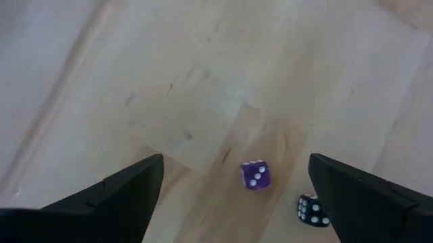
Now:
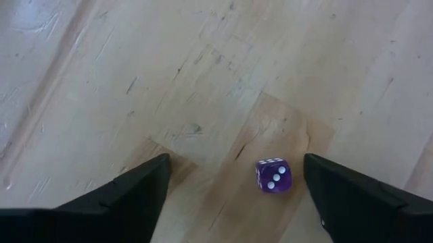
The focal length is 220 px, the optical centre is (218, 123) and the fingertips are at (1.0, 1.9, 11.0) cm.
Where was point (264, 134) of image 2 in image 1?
[247, 139]
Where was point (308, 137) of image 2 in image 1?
[285, 141]
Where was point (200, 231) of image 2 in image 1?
[192, 227]
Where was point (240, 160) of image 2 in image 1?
[226, 162]
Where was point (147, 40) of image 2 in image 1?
[143, 60]
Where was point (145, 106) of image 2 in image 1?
[141, 117]
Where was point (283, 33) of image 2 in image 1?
[260, 51]
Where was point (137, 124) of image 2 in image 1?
[136, 133]
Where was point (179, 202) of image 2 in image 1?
[173, 201]
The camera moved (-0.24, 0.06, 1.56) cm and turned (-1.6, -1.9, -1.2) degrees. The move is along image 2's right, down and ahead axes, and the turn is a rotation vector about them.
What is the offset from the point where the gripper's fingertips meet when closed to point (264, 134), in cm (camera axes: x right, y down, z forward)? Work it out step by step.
Same point in image 1: (247, 139)
Lens distortion: small
With the camera's turn undone = (247, 139) rotated by (1.6, 1.9, 1.2) degrees = (254, 134)
Parallax in x = 254 - 264 = -10 px
Pixels from centre = 254 - 218 = 36 px
Depth = (focal length * move right - pixels from centre * move ahead) / parallax = (220 * (-0.24) - 36 * 1.56) / (-10) = (-52.8 - 56.16) / (-10) = -108.96 / (-10) = 10.9 cm
Right of the camera = (x - centre x) * depth / focal length = (264 - 218) * 10.9 / 220 = 2.3 cm
Down from the camera = (y - centre y) * depth / focal length = (134 - 123) * 10.9 / 220 = 0.5 cm
From the fingertips = (right, down, depth) - fingertips = (2.3, 0.5, 10.9) - (1.0, 1.9, 11.0) = (1.3, -1.4, -0.1) cm
Would the fingertips close on that exact spot? maybe
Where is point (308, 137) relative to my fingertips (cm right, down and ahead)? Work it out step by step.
Same point in image 1: (285, 141)
Lens distortion: small
With the camera's turn undone = (285, 141) rotated by (1.6, 1.9, 1.2) degrees = (293, 136)
Parallax in x = 293 - 308 = -15 px
Pixels from centre = 293 - 218 = 75 px
Depth = (focal length * move right - pixels from centre * move ahead) / parallax = (220 * (-0.24) - 75 * 1.56) / (-15) = (-52.8 - 117) / (-15) = -169.8 / (-15) = 11.3 cm
Right of the camera = (x - centre x) * depth / focal length = (308 - 218) * 11.3 / 220 = 4.6 cm
Down from the camera = (y - centre y) * depth / focal length = (137 - 123) * 11.3 / 220 = 0.7 cm
From the fingertips = (right, down, depth) - fingertips = (4.6, 0.7, 11.3) - (1.0, 1.9, 11.0) = (3.6, -1.2, 0.3) cm
Would the fingertips close on that exact spot? maybe
